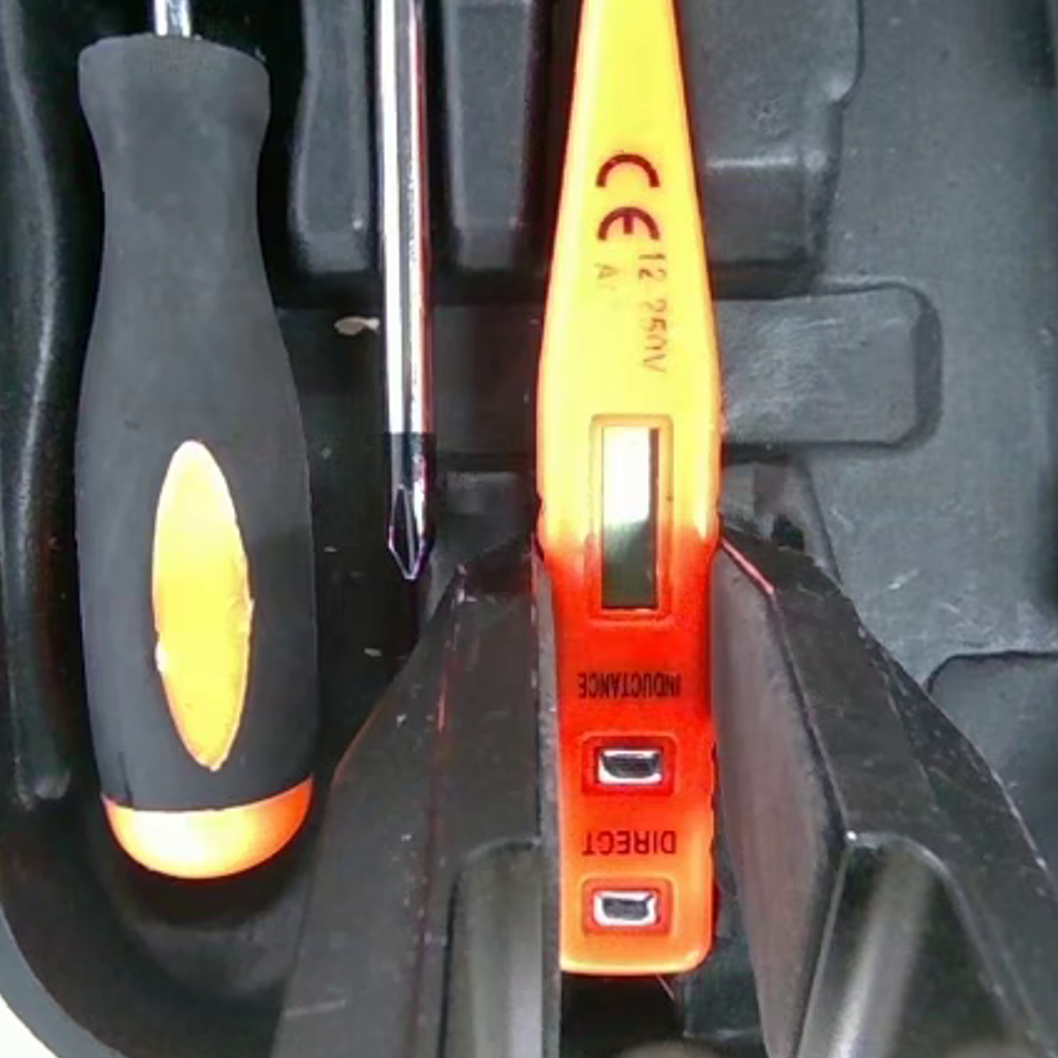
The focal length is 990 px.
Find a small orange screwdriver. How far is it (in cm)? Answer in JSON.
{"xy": [615, 440], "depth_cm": 9.1}
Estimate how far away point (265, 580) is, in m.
0.10
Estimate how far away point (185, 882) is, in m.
0.11
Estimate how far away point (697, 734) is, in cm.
9.2
